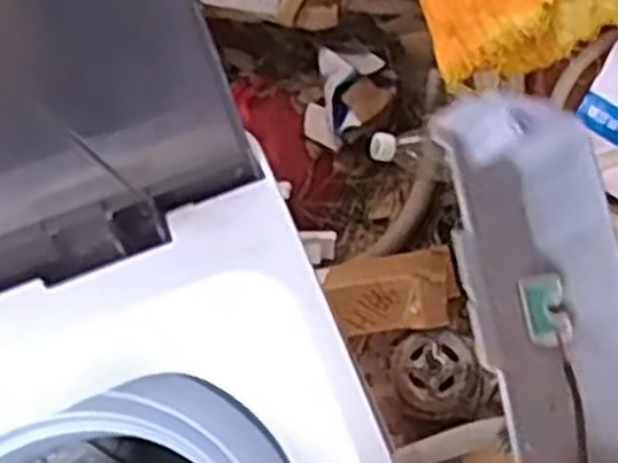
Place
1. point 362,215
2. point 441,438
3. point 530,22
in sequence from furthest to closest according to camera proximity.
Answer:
point 362,215 → point 441,438 → point 530,22

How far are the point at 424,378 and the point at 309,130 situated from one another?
0.416 m

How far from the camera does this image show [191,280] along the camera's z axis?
21.55 inches

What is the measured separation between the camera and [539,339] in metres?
0.505

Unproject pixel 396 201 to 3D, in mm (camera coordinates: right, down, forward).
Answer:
(131, -45, 1363)

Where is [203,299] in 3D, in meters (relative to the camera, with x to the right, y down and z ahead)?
(-0.063, 0.041, 0.555)

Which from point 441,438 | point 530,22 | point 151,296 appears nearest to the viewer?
point 151,296

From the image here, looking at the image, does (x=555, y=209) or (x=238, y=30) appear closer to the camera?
(x=555, y=209)

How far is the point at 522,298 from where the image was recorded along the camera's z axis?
1.676 ft

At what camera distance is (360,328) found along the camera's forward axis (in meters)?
1.203

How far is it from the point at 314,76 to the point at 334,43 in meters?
0.059

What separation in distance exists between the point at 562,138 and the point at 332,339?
0.176 meters

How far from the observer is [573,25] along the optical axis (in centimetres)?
103.5

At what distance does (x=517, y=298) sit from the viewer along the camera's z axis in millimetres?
508

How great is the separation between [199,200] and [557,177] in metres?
0.215

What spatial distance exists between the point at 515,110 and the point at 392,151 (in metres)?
0.574

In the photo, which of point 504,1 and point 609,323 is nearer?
point 609,323

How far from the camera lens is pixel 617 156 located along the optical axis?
3.554ft

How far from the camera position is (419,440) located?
116.4 centimetres

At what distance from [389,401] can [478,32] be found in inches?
19.14

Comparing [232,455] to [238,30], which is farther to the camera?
[238,30]

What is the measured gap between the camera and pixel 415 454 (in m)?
1.163

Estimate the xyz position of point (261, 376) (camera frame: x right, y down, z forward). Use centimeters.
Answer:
(-3.0, 9.1, 57.9)
